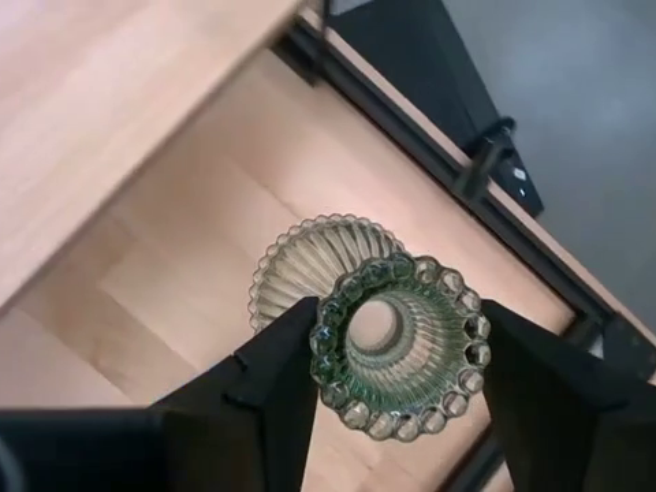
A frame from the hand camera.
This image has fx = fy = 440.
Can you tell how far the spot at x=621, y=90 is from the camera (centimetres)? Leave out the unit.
133.6
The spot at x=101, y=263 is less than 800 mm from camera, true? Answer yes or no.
yes
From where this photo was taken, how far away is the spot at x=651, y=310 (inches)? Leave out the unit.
51.8
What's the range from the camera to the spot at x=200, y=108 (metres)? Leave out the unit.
0.221
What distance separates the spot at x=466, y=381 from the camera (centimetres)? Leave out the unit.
9.3
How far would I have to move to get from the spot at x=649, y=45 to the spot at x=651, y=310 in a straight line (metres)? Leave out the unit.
0.856
